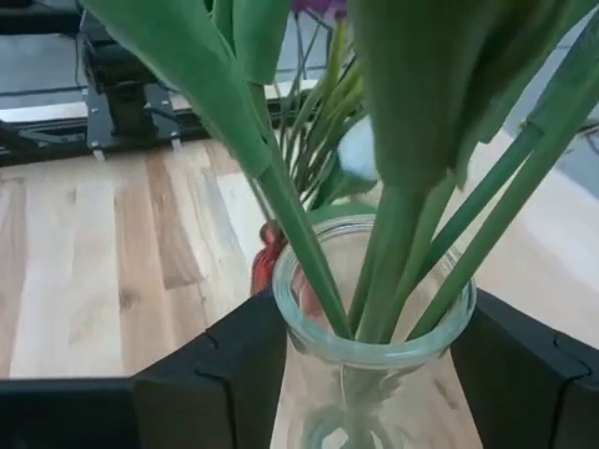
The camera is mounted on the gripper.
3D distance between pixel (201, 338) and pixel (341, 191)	19.9 centimeters
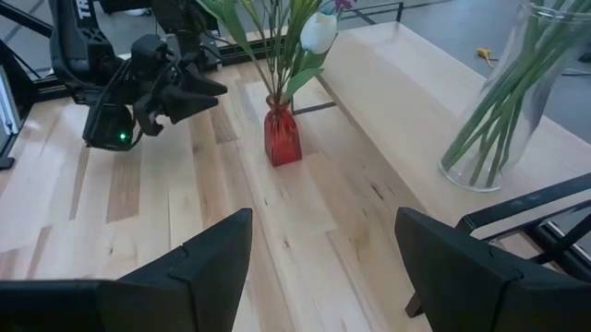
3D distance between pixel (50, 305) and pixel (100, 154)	58.7 centimeters
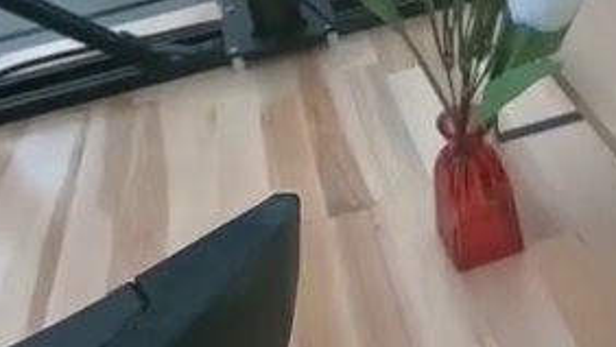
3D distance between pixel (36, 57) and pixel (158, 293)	86.1 centimeters
